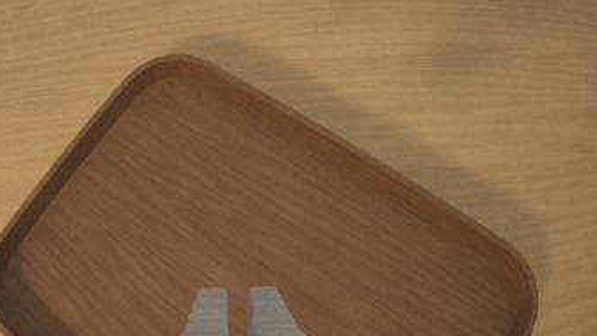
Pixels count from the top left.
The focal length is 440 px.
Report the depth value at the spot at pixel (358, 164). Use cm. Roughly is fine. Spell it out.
Twenty-five centimetres.

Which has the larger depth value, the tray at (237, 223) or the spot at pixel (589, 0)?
The spot at pixel (589, 0).

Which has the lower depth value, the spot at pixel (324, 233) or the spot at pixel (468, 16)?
The spot at pixel (324, 233).

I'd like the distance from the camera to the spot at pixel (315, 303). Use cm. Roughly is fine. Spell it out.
Twenty-three centimetres.

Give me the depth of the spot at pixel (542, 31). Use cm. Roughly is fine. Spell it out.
Thirty-one centimetres.

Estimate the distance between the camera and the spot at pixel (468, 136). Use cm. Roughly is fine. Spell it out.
Twenty-seven centimetres.

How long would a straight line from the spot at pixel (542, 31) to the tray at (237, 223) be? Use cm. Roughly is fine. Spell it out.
Twenty-eight centimetres.

